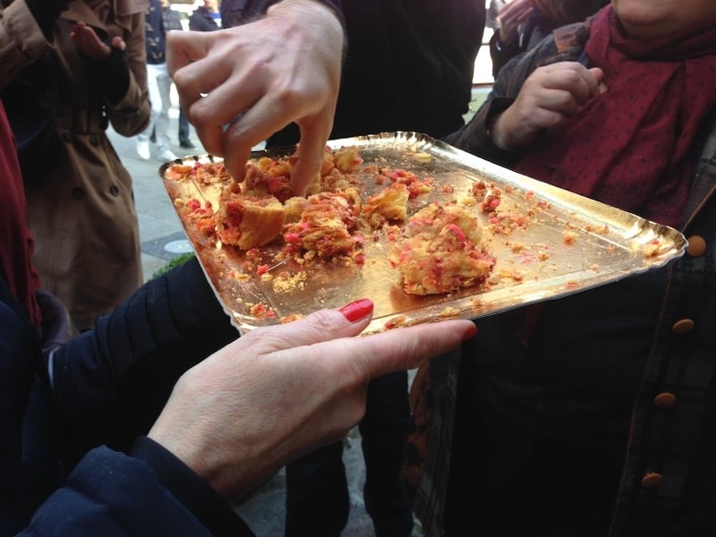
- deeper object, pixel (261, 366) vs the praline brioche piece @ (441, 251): the praline brioche piece @ (441, 251)
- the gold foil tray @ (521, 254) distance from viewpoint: 0.537 meters
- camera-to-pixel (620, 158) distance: 0.534 meters
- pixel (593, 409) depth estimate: 0.529 meters
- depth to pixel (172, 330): 0.512 meters
